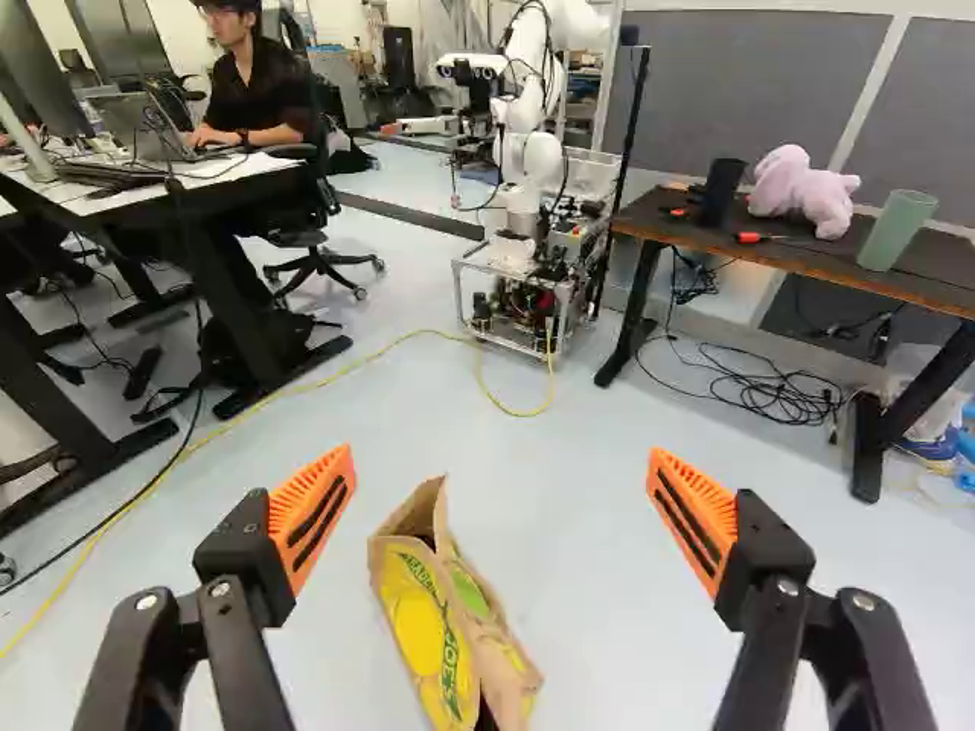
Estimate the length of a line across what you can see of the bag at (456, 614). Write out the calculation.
True size ≈ 23.2 cm
Edges: (396, 644), (496, 595)
Size in pixels = √((496 - 396)² + (644 - 595)²) = 111 px
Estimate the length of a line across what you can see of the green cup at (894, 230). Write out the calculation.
True size ≈ 8.1 cm
Edges: (876, 220), (911, 239)
Size in pixels = √((911 - 876)² + (239 - 220)²) = 40 px
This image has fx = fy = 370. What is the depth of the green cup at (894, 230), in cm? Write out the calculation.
Distance = focal length × true size / size in pixels = 370 × 8.1 / 40 = 74.9 cm
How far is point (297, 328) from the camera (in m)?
1.502
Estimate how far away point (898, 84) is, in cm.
96.6
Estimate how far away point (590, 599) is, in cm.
88.8
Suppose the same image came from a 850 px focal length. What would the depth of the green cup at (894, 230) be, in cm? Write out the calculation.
Distance = focal length × true size / size in pixels = 850 × 8.1 / 40 = 172.1 cm
